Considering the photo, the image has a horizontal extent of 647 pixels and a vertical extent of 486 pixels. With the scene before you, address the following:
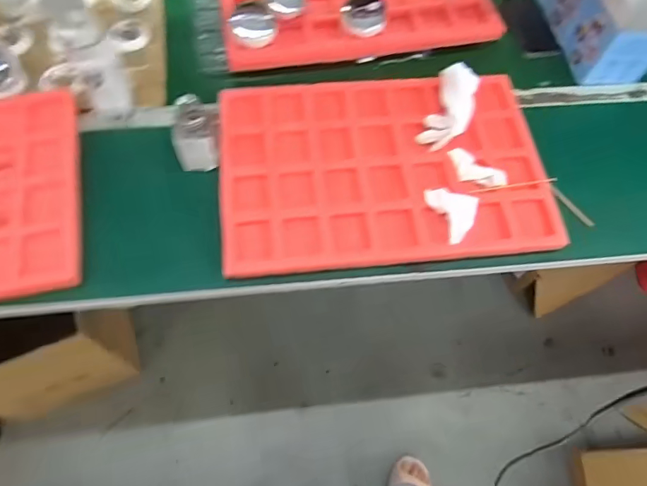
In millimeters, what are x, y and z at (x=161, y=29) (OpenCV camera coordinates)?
(-304, -401, 871)

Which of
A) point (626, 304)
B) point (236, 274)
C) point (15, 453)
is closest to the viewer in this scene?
point (236, 274)

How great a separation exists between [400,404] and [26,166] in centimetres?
107.5

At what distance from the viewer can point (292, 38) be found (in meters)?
0.837

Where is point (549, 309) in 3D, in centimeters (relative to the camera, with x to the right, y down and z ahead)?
(68.4, 20.2, 140.2)

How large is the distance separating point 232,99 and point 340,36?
252 millimetres

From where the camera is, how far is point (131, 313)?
48.02 inches

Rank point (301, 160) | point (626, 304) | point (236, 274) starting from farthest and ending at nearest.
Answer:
point (626, 304) → point (301, 160) → point (236, 274)

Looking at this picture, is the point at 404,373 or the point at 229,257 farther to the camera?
the point at 404,373

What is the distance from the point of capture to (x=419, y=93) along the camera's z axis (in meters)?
0.779

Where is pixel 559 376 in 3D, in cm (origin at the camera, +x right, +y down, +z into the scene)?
(70.7, 40.2, 139.4)

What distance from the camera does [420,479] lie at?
117.2cm

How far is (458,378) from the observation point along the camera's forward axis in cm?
134.2

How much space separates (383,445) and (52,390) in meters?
0.857

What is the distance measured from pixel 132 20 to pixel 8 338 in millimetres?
707

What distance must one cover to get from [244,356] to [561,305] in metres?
0.949

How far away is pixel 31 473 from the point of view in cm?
115.5

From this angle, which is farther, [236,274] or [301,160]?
[301,160]

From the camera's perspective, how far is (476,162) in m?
0.751

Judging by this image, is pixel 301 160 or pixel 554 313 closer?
pixel 301 160

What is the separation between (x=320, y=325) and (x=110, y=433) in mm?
613

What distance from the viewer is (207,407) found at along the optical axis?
128.6 centimetres

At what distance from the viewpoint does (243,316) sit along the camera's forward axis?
1.295 meters
